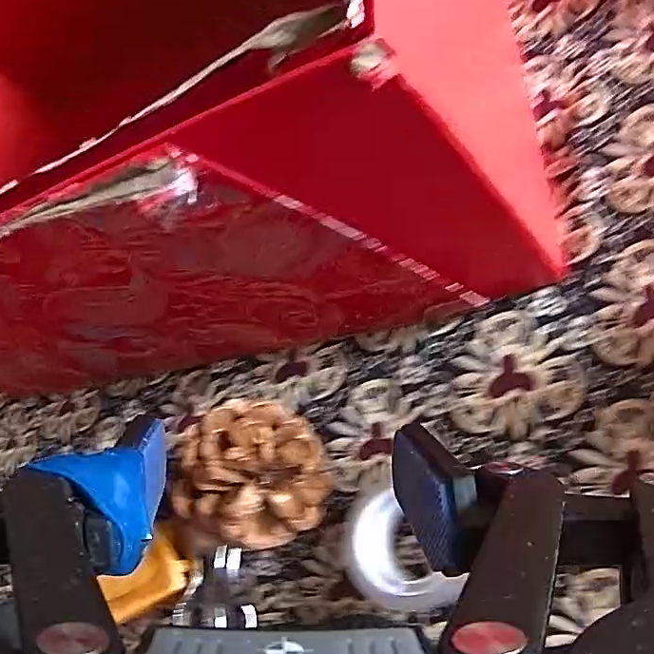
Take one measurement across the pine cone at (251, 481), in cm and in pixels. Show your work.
Actual size ~ 4.6 cm
Edges: (239, 545), (267, 401)
Size in the image = sqrt((267 - 239)**2 + (545 - 401)**2) = 147 px
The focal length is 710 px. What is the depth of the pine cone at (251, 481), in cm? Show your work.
Distance = focal length * actual size / size in the image = 710 * 4.6 / 147 = 22.2 cm
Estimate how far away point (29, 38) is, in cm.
34.1
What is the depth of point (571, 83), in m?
0.23
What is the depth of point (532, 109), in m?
0.23
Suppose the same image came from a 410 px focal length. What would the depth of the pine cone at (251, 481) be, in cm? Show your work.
Distance = focal length * actual size / size in the image = 410 * 4.6 / 147 = 12.8 cm
